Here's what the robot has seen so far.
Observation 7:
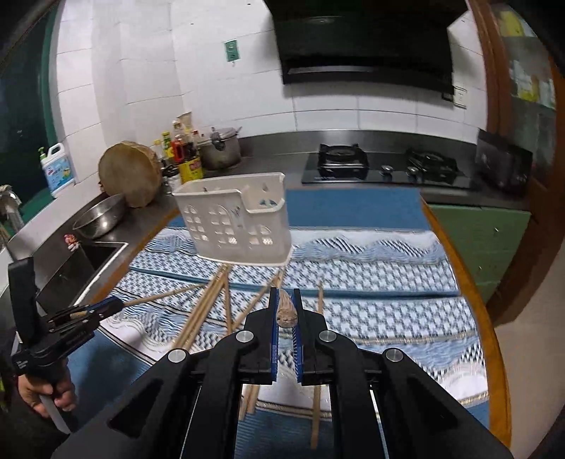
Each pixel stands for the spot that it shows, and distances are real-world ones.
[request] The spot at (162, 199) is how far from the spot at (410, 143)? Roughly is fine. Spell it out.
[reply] One hundred twenty-four centimetres
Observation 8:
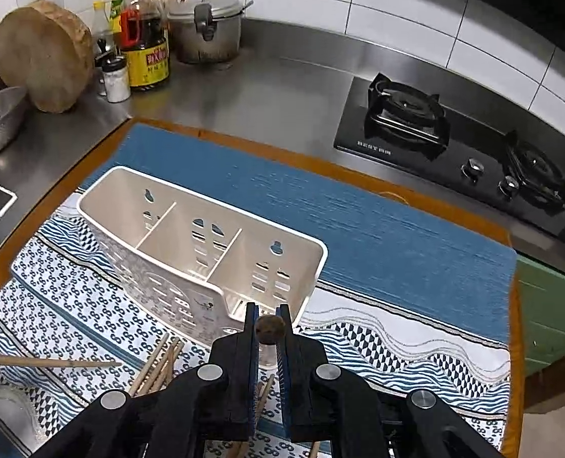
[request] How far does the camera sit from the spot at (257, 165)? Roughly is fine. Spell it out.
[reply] Forty-six centimetres
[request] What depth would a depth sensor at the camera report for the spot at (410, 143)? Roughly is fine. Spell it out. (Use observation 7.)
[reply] Ninety-two centimetres
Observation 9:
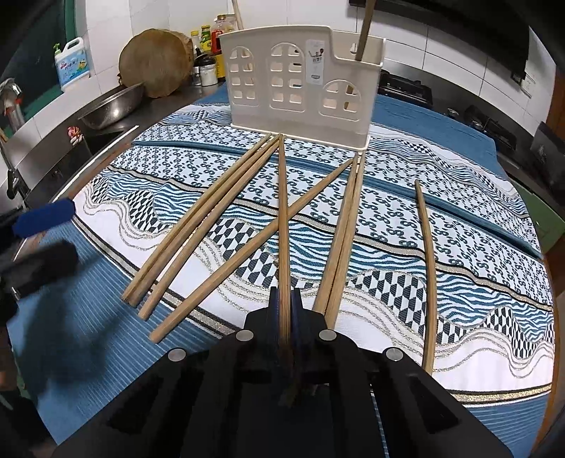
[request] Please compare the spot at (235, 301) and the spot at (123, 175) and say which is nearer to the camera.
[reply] The spot at (235, 301)
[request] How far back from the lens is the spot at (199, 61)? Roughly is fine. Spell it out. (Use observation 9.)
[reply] Fifty-four centimetres
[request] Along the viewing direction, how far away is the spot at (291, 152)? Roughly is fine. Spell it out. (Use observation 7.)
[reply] One hundred ten centimetres
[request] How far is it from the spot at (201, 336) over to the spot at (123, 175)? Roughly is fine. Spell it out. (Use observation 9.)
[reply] Twenty-four centimetres
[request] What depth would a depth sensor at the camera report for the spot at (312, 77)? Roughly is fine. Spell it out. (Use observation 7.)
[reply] Eighty-one centimetres
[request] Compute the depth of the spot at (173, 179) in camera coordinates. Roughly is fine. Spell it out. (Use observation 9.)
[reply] Twenty-one centimetres
